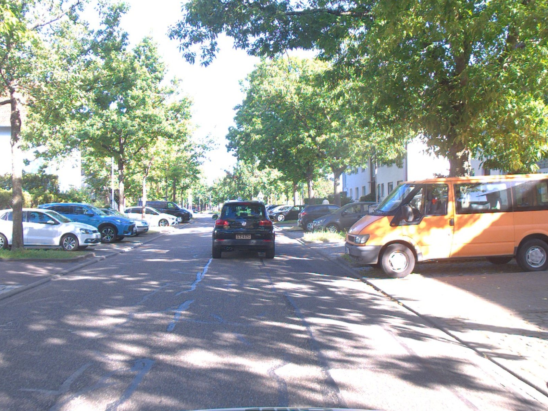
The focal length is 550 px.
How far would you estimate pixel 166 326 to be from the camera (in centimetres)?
703

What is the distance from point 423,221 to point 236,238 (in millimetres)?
5418

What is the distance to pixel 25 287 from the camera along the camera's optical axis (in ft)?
36.7

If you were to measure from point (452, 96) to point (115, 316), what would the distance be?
34.1 feet

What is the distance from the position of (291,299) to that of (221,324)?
2.03 m

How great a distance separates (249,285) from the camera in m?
10.8

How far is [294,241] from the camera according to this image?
24486mm

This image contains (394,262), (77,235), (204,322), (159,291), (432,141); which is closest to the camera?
(204,322)

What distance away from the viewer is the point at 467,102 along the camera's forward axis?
14730 millimetres

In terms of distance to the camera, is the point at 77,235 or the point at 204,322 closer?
the point at 204,322

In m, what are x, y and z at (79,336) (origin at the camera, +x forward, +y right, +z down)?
(6.65, -2.36, 1.51)

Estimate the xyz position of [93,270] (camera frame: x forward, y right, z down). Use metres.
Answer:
(14.19, -4.67, 1.59)

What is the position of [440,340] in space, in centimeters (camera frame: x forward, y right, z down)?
(643, 192, 149)

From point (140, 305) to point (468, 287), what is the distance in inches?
225

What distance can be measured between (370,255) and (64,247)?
1205cm

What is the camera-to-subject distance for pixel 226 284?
35.4 ft

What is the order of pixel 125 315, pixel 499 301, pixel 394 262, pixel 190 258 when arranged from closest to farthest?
pixel 125 315, pixel 499 301, pixel 394 262, pixel 190 258

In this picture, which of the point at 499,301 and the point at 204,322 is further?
the point at 499,301

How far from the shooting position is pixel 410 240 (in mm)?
11741

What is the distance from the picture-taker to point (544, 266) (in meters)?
11.8

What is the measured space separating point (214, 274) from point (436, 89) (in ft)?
26.0

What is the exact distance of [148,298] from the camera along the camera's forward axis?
30.4 ft

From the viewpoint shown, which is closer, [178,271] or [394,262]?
[394,262]
